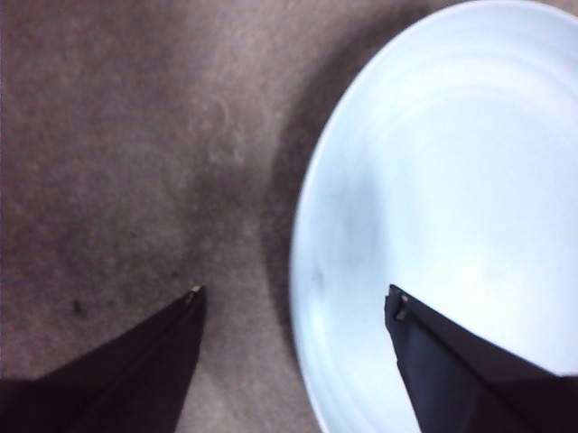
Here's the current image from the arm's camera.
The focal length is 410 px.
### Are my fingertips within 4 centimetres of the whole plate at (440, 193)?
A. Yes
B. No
B

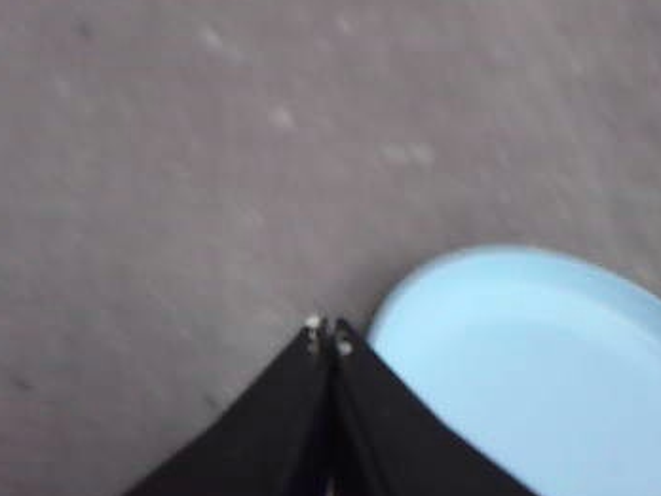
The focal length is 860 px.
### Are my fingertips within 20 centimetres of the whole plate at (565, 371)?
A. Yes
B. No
B

